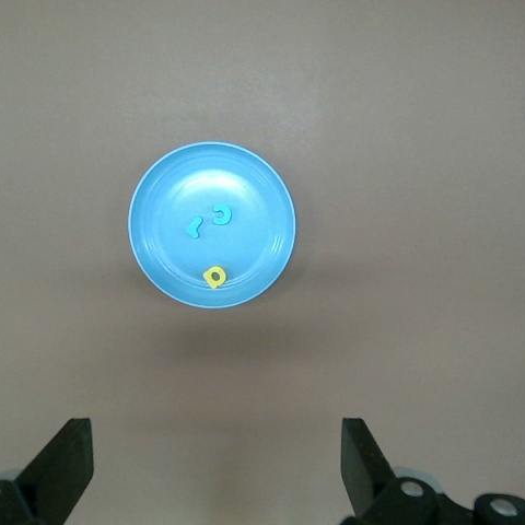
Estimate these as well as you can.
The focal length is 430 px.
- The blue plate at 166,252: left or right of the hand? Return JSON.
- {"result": "left"}
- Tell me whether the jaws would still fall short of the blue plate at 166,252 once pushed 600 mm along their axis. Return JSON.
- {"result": false}
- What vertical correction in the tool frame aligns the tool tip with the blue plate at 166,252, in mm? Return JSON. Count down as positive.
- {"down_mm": -49}
